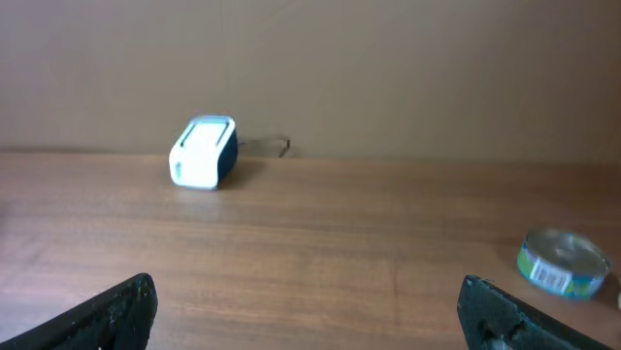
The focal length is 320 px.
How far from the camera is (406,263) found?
371mm

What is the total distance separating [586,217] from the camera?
1.467 ft

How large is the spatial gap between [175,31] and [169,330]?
506mm

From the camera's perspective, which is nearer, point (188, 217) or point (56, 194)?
point (188, 217)

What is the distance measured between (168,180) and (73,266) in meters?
0.223

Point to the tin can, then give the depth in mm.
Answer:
(562, 262), 325 mm

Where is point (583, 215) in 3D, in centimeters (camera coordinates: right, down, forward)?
(40.1, 6.0, 45.2)

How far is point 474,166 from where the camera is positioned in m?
0.599

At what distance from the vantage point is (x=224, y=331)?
0.297 meters

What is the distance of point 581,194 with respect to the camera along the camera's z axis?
1.647ft

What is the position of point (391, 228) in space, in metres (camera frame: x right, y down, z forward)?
(0.116, 0.075, 0.432)

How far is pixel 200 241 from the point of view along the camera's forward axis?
1.367 feet

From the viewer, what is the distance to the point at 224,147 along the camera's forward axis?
53.9 cm

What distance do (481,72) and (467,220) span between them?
0.278 m

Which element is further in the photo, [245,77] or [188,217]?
[245,77]

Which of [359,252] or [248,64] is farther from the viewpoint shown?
[248,64]

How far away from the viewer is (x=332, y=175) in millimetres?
577
